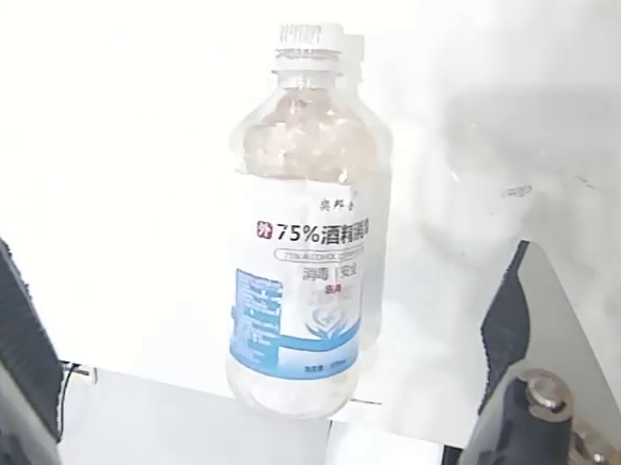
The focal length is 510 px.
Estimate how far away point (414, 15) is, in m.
0.235
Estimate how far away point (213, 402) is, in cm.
106.1
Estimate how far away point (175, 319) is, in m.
0.317
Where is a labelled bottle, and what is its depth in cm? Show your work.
Location: (304, 151)
Edges: (296, 417), (309, 25)
Apparent size = √((309 − 296)² + (417 − 25)²) = 392 px
Physical size ≈ 17.3 cm
Depth = focal length × physical size ÷ apparent size = 510 × 17.3 ÷ 392 = 22.5 cm
